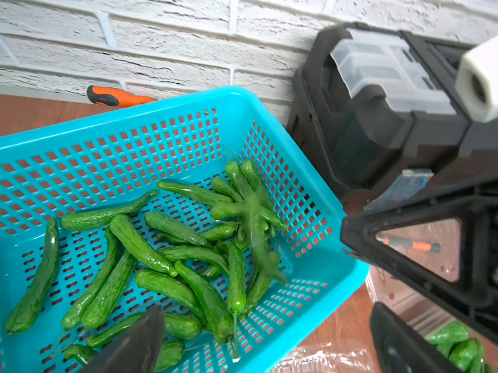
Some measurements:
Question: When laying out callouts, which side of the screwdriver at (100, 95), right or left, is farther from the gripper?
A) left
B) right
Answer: A)

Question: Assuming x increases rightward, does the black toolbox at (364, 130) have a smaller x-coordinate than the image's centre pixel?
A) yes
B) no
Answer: B)

